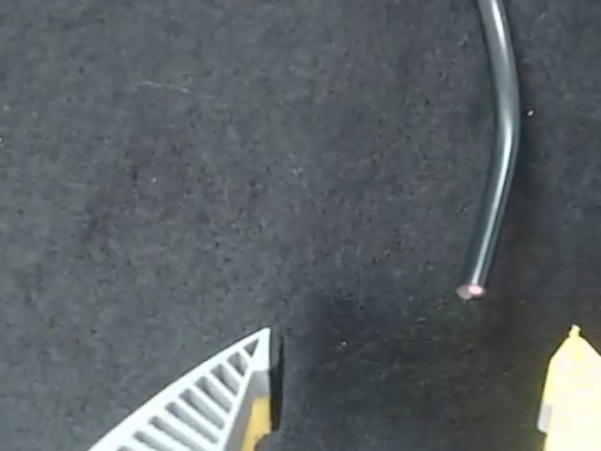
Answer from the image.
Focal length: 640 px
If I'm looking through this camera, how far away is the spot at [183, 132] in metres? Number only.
0.131
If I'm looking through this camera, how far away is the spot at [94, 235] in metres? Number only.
0.134
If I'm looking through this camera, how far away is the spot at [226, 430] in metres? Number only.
0.095
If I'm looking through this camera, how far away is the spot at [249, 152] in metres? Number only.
0.129
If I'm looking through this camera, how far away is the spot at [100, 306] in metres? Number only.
0.134
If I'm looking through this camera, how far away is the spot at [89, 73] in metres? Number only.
0.134
